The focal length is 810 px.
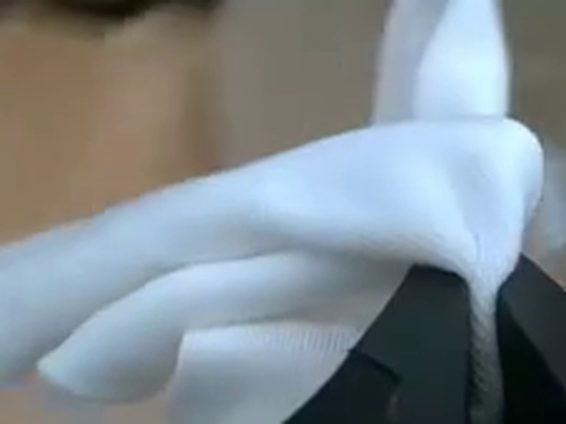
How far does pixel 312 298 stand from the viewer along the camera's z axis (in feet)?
0.375

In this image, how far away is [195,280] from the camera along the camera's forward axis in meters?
0.114

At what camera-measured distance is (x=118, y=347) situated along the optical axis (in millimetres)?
117

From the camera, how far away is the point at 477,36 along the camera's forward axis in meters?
0.135

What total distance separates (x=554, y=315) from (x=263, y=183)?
0.162 feet

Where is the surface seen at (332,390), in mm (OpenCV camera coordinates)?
(4, 15, 69)

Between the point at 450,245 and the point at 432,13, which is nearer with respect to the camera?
the point at 450,245

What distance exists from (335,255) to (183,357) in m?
0.025

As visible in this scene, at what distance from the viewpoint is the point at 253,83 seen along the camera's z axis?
1.391 feet

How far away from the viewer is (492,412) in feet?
0.276

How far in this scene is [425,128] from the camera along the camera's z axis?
126 mm

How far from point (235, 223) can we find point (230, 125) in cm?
34.1

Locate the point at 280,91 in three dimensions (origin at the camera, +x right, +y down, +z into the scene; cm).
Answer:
(0.0, -6.0, 40.0)

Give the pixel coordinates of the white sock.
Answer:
[465,225]

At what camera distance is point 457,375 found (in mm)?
70

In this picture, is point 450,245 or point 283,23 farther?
point 283,23

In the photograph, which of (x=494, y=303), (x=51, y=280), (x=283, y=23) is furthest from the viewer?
(x=283, y=23)
